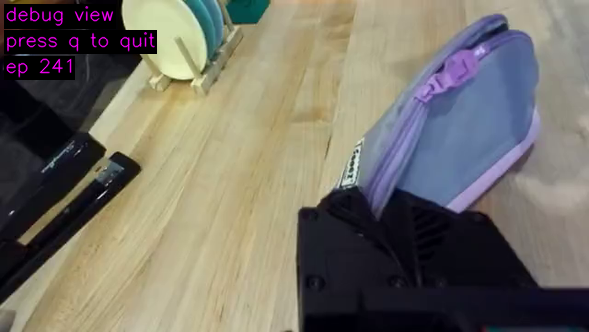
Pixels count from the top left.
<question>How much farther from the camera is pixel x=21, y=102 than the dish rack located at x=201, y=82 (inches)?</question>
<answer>26.3</answer>
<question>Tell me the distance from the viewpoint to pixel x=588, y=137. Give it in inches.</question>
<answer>10.9</answer>
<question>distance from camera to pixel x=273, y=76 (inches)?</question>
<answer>16.4</answer>
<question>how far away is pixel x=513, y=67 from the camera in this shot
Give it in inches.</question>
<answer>9.2</answer>
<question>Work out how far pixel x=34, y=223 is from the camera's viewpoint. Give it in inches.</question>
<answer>12.2</answer>
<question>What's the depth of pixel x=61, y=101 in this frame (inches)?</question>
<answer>82.4</answer>
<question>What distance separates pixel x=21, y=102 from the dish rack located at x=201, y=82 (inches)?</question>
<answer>40.2</answer>
